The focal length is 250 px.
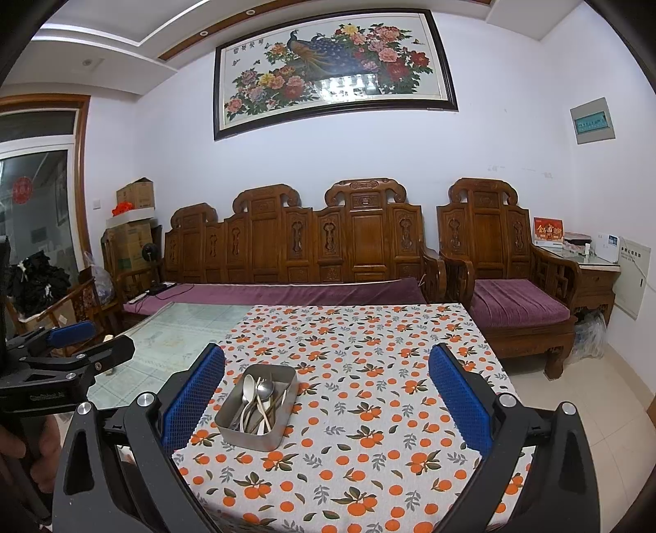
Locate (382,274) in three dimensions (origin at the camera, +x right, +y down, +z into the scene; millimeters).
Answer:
(347, -17, 1539)

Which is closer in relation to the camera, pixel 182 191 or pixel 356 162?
pixel 356 162

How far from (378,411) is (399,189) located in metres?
1.362

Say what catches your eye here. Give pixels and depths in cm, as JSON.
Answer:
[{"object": "tray", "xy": [246, 435], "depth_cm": 35.6}]

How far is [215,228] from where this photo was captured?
181.5 cm

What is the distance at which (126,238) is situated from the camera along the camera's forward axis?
1.613 metres

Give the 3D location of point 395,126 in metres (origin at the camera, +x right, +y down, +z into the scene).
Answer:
(0.453, -0.985, 1.396)

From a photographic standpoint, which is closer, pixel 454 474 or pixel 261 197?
pixel 454 474

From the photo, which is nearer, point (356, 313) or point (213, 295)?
point (356, 313)

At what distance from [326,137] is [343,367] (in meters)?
1.475

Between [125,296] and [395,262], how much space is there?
1.989 metres

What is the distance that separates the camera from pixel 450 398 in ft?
0.287

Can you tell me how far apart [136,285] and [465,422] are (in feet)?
7.187

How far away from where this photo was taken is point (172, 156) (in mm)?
1790

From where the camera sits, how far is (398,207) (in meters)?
1.506

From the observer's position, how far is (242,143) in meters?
1.641

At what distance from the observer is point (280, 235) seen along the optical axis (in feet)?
5.552

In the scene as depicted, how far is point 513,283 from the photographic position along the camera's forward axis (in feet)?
3.991
